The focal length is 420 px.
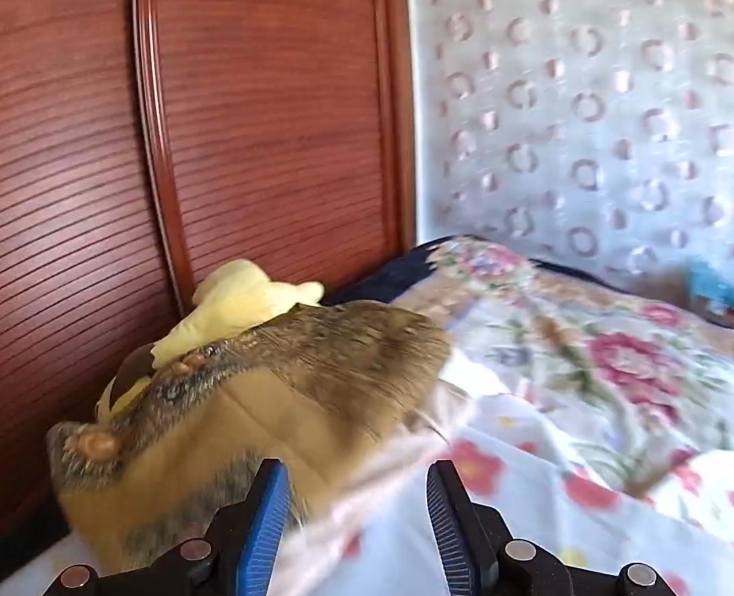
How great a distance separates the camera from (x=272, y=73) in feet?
2.596

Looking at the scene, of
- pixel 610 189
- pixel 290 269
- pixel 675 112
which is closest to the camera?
pixel 290 269

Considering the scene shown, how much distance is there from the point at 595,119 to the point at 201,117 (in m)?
1.493

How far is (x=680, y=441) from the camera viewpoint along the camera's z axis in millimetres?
540

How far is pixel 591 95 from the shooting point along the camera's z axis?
1.403 metres

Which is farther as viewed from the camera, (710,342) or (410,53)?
(410,53)

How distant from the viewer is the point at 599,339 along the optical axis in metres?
0.842

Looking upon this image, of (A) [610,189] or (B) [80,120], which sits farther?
(A) [610,189]

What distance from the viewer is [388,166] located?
116.8 cm

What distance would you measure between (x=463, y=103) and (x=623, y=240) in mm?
935

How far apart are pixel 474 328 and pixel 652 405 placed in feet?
1.338

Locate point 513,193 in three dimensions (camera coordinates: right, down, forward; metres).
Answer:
(0.662, -0.495, 1.805)

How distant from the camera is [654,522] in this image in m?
0.169

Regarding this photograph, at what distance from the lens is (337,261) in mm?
1099

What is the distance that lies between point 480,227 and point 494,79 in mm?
730

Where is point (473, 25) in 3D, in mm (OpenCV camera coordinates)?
(480, -1274, 1584)

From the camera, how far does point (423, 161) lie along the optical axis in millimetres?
2041
